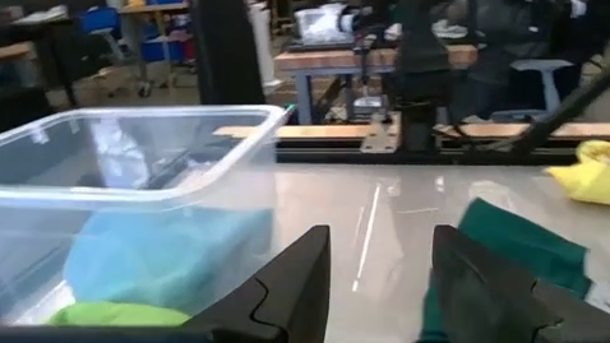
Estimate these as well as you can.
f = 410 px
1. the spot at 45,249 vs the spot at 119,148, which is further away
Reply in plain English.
Probably the spot at 119,148.
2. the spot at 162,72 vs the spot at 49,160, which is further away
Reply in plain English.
Probably the spot at 162,72.
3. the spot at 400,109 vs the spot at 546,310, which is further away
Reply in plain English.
Probably the spot at 400,109.
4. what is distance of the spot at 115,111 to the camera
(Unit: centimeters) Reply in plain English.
The depth is 44.1 centimeters.
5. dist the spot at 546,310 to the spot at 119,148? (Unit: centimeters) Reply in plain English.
Close to 46.1 centimeters.
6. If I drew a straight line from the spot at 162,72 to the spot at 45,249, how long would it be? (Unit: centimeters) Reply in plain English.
483.8 centimeters or so.
